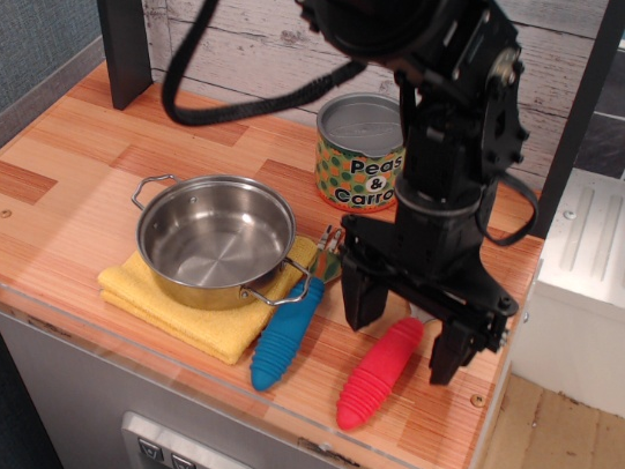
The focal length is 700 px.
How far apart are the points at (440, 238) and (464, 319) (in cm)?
4.6
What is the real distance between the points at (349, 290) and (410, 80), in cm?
14.8
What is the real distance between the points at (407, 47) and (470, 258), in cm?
16.2
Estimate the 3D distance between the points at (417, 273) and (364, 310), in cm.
5.9
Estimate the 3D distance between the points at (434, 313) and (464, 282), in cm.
2.7
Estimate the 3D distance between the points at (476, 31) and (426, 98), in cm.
6.9
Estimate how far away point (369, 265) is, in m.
0.382
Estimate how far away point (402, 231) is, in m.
0.345
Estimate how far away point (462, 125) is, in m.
0.308
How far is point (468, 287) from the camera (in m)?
0.342
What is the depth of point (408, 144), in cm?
31.9
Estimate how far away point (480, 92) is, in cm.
27.6
